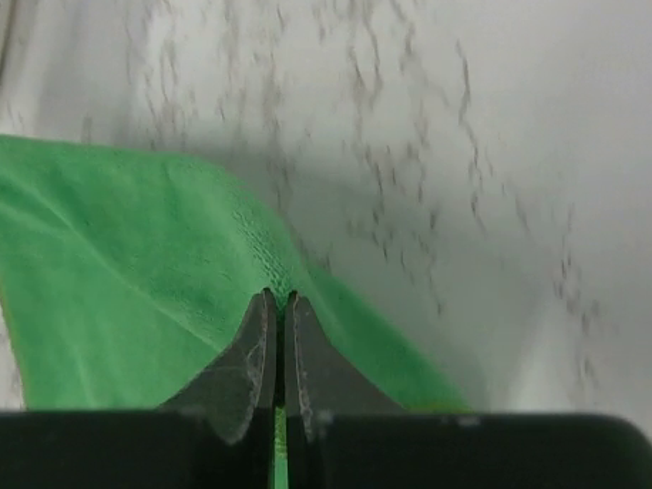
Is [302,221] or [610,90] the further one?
[302,221]

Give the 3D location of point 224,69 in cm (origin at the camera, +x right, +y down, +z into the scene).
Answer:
(-5.3, -9.1, 28.5)

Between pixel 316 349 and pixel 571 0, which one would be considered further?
pixel 571 0

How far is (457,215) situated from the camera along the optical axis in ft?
0.664

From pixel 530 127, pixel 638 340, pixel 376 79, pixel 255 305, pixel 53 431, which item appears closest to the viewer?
pixel 53 431

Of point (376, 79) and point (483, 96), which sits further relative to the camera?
point (376, 79)

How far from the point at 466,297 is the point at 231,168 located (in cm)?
13.6

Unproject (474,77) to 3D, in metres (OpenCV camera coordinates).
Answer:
(0.053, -0.060, 0.202)

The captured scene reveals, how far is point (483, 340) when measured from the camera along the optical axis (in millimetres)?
195

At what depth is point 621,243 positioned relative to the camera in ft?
0.560

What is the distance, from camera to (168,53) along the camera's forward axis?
1.036ft

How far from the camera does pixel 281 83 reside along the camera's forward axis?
0.851 feet

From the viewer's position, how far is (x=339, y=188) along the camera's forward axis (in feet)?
0.772

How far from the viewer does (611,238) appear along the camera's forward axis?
17.2cm

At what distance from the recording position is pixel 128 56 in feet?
1.124

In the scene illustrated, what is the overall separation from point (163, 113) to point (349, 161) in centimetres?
14.0

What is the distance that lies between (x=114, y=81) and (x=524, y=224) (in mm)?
278

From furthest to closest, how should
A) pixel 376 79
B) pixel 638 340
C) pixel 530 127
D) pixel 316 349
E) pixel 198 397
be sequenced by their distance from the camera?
pixel 376 79, pixel 530 127, pixel 638 340, pixel 316 349, pixel 198 397

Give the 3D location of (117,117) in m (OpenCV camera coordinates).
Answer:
(-0.134, -0.081, 0.347)

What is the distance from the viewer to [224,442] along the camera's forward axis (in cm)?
4.2

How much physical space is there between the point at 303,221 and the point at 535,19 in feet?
0.388

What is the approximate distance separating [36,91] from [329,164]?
0.306 m

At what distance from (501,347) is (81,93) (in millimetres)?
327
